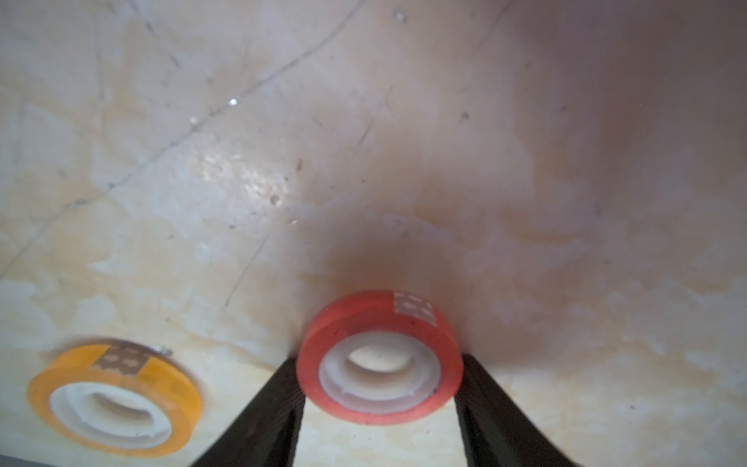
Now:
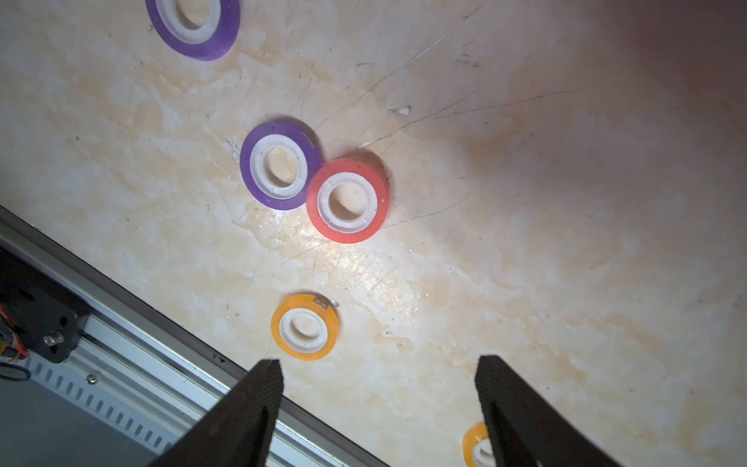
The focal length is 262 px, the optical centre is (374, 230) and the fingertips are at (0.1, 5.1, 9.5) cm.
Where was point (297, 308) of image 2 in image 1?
[75, 382]
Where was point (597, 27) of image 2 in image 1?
out of view
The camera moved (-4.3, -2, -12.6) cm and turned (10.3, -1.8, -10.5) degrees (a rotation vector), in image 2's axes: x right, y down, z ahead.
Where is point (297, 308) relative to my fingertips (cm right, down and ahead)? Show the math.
In image 1: (75, 382)
Lens distortion: small
Without the rotation = (75, 382) rotated by (-10.3, 1.8, 10.5) degrees = (34, 381)
Disparity in x = 34 - 297 = -263 px
Pixels from centre = 34 - 374 = -340 px
Depth = (focal length * move right - pixels from centre * move ahead) / disparity = (262 * (-4.3) - (-340) * (-12.6)) / (-263) = (-1126.6 - 4284) / (-263) = -5410.6 / (-263) = 20.6 cm
Right of the camera: about -6.1 cm
Down from the camera: about 5.7 cm
From the fingertips = (right, down, depth) - fingertips = (-6.1, 5.7, 20.6) - (0.1, 5.1, 9.5) = (-6.2, 0.6, 11.1) cm
Between the fingers? no
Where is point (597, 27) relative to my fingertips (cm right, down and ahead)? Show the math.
In image 1: out of view, so can't triangulate
Depth: about 15.1 cm
Right of the camera: about 12.9 cm
Down from the camera: about -11.0 cm
From the fingertips = (right, down, depth) - fingertips = (12.9, -11.0, 15.1) - (0.1, 5.1, 9.5) = (12.8, -16.1, 5.6) cm
Between the fingers? no
